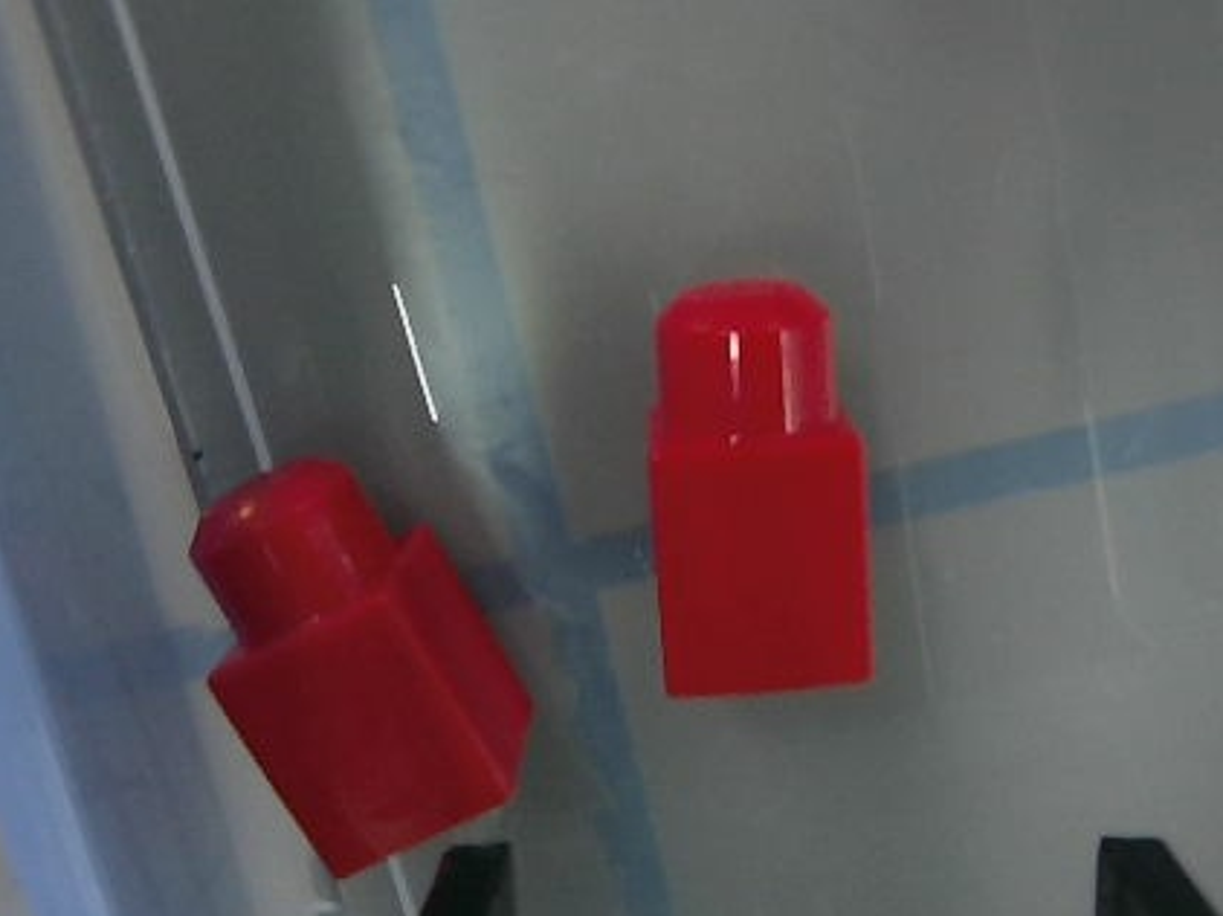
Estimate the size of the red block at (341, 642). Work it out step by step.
Real size ≈ 5.9 cm
Endpoints: (245, 485), (452, 824)
Apparent size = √((452 - 245)² + (824 - 485)²) = 397 px
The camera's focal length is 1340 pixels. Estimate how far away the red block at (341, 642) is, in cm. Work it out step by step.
Depth = focal length · real size / apparent size = 1340 · 5.9 / 397 = 19.9 cm
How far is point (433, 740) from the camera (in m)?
0.198
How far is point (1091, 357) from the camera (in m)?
0.229
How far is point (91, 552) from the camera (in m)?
0.227
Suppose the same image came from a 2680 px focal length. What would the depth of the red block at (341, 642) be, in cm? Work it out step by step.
Depth = focal length · real size / apparent size = 2680 · 5.9 / 397 = 39.8 cm
